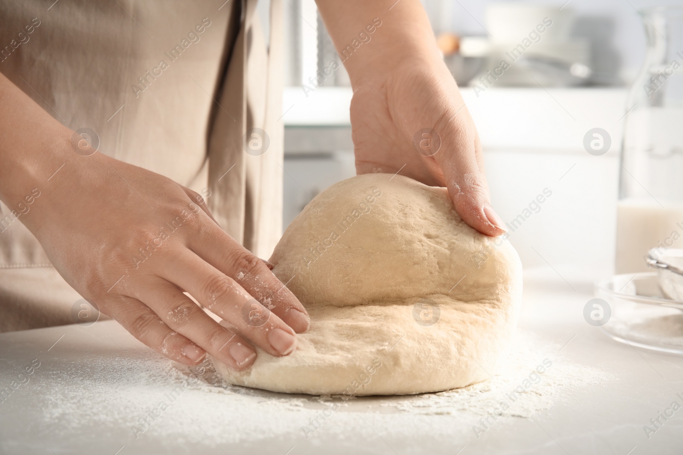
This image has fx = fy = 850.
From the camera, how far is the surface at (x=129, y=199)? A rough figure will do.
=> Depth: 490 millimetres.
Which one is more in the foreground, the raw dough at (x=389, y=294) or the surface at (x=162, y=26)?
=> Going with the raw dough at (x=389, y=294).
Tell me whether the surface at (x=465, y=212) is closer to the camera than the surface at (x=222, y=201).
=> yes
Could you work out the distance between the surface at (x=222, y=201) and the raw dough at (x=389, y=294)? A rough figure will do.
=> approx 229 millimetres
